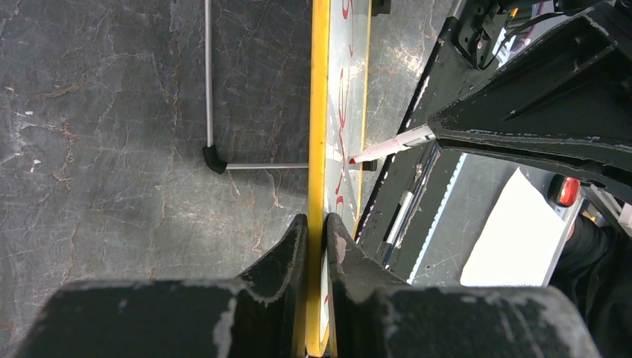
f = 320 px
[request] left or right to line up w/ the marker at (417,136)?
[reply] right
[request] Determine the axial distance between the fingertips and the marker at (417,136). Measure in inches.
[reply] about 2.2in
